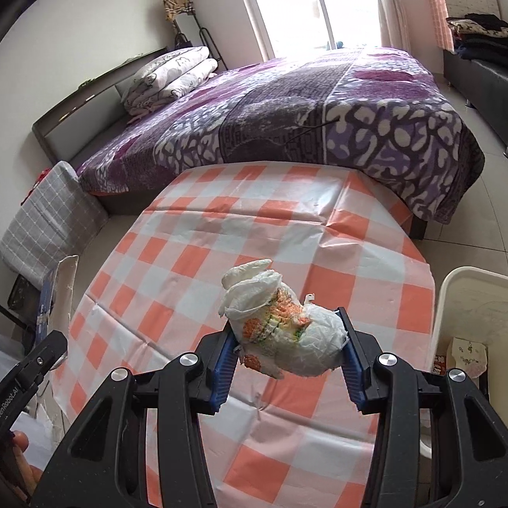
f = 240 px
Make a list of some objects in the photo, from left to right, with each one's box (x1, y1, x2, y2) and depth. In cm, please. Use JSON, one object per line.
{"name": "purple patterned blanket", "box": [77, 48, 484, 224], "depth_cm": 37.5}
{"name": "folded clothes stack", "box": [123, 47, 218, 121], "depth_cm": 115.2}

